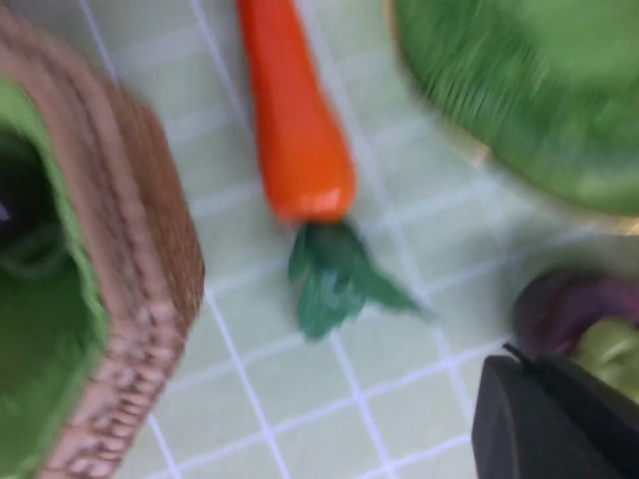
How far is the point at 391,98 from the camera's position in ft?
0.908

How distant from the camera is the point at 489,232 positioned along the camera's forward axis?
0.930ft

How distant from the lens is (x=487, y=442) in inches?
4.27

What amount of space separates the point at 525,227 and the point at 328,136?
0.344ft

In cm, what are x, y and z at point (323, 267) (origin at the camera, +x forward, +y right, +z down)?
(26.3, 0.2, 1.2)

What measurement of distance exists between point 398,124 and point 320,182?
5.4 cm

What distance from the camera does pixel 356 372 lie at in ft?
0.911

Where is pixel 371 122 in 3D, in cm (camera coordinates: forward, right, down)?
(27.5, 2.3, -5.3)

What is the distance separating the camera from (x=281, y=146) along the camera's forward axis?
24.9 centimetres

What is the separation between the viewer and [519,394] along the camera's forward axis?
101mm

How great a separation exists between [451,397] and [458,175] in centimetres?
10.3

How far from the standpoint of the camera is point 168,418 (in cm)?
27.0

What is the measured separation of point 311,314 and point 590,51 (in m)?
0.175

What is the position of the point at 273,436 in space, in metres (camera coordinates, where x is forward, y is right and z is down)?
(0.275, -0.021, 0.091)

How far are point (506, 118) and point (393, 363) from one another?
121 mm

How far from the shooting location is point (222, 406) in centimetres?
27.2

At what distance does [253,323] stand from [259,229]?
4.3cm

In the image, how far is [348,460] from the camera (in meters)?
0.279
